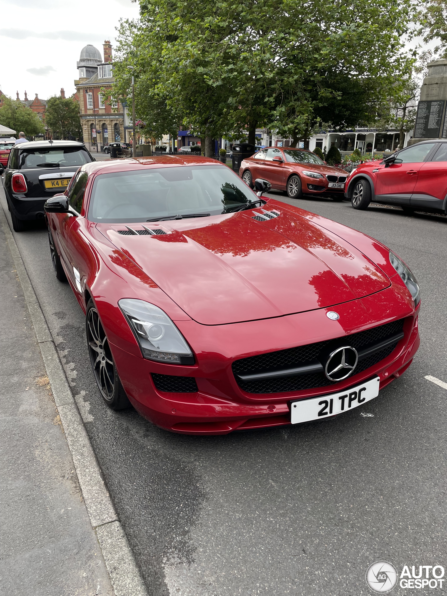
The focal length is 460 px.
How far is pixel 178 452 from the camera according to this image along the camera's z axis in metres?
2.52

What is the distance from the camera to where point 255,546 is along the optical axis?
191 centimetres

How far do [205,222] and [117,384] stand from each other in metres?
1.47

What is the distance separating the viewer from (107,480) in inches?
92.2

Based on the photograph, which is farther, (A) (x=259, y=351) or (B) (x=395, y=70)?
(B) (x=395, y=70)

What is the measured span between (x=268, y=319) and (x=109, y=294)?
933mm

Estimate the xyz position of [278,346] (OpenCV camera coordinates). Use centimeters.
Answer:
(26, 23, 217)

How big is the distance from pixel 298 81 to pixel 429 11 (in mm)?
14970

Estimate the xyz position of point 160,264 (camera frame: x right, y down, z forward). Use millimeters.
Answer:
(-382, -201, 2764)

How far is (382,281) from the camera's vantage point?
9.04ft

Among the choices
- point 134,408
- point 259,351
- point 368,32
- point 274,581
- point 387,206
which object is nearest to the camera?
point 274,581

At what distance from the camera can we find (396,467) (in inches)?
92.4

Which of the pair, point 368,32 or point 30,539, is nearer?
point 30,539

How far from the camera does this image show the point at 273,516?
206 centimetres

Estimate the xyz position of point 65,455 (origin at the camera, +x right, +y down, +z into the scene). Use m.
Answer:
(-0.88, 0.88, 2.56)

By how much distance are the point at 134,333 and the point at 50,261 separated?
195 inches

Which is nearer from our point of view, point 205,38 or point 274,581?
point 274,581

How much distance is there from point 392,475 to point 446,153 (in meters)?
8.31

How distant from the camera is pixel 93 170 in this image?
4.20 meters

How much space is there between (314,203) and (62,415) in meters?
10.8

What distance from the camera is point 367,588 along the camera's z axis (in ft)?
5.65

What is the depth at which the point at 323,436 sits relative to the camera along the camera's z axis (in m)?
2.60

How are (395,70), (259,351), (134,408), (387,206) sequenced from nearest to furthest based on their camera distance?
(259,351) < (134,408) < (387,206) < (395,70)
